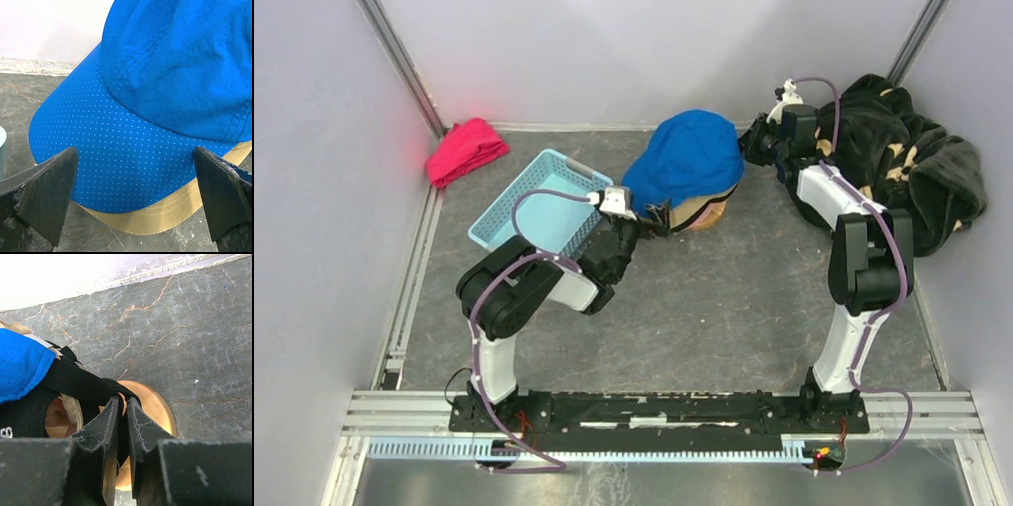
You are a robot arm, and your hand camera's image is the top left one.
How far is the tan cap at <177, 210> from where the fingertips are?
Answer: My estimate: 52 millimeters.
